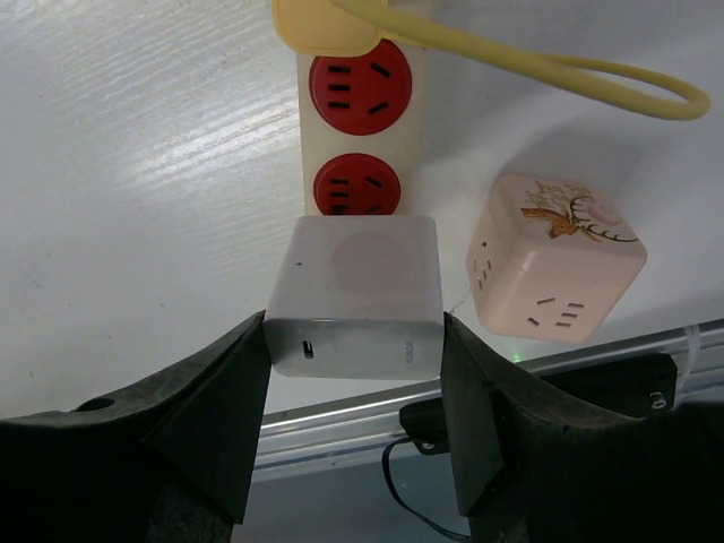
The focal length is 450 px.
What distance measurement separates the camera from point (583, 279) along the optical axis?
183 millimetres

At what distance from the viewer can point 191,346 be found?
12.03 inches

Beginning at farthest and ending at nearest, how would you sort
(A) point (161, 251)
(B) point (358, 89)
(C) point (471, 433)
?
(A) point (161, 251)
(B) point (358, 89)
(C) point (471, 433)

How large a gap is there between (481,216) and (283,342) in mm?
134

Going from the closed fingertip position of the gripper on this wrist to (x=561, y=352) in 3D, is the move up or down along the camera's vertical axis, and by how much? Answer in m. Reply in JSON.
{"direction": "down", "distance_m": 0.039}

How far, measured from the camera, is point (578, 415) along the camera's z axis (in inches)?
2.63

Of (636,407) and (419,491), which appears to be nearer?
(636,407)

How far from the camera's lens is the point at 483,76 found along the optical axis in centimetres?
18.5

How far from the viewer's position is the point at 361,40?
109 millimetres

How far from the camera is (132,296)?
0.899ft

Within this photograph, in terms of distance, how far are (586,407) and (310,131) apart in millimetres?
138

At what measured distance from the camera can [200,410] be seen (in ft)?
0.28

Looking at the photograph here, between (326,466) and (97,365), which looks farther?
(326,466)

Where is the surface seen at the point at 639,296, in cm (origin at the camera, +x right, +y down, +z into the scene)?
(16.6, 1.7, 27.1)

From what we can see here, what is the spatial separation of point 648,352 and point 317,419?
0.25m

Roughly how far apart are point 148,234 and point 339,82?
0.480 feet

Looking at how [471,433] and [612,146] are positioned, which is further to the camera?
[612,146]

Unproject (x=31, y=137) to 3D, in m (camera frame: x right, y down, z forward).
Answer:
(-0.158, -0.062, 0.205)

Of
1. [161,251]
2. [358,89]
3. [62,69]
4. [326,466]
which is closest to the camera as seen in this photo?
[358,89]

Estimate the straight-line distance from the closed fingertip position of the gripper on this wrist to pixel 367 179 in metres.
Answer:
0.07

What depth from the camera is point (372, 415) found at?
36.0cm

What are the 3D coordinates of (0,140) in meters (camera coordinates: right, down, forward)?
(-0.173, -0.060, 0.206)

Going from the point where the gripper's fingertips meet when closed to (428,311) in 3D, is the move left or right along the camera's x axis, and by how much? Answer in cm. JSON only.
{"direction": "right", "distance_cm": 2.2}

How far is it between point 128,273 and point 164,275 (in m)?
0.02

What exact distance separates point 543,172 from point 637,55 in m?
0.06

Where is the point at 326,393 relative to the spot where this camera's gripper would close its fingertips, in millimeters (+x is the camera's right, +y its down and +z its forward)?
(-29, 77, 193)

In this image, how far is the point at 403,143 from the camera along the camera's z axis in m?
0.18
